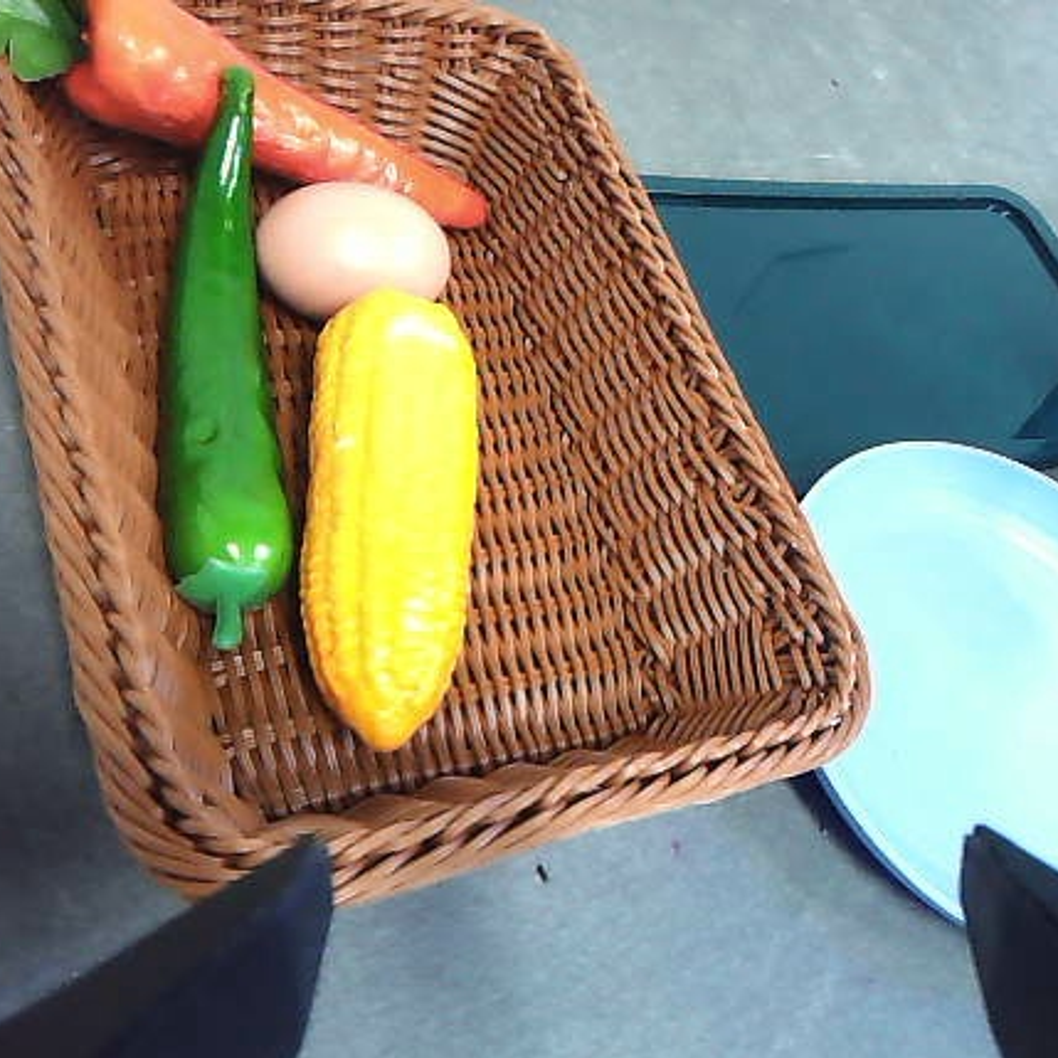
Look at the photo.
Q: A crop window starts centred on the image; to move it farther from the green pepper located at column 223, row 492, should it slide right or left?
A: right
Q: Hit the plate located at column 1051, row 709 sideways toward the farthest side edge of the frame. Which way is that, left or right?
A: left
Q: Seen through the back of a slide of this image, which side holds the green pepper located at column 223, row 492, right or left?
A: right
